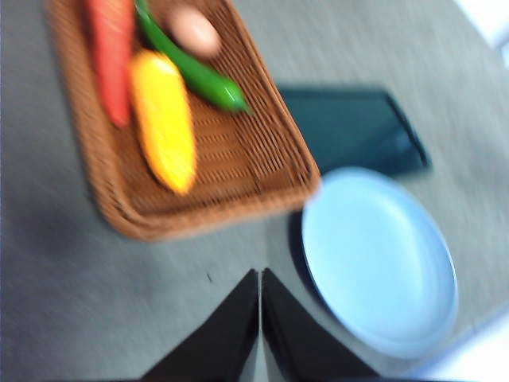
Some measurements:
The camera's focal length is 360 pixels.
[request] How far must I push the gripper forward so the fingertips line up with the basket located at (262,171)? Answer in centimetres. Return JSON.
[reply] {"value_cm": 25.4}
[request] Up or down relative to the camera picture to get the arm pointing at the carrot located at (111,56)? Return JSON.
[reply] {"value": "up"}
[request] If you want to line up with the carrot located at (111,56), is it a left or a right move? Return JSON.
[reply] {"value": "left"}
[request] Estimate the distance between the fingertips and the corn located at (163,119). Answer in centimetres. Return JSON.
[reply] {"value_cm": 22.5}
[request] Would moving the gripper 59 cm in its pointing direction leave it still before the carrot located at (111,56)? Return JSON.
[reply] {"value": false}
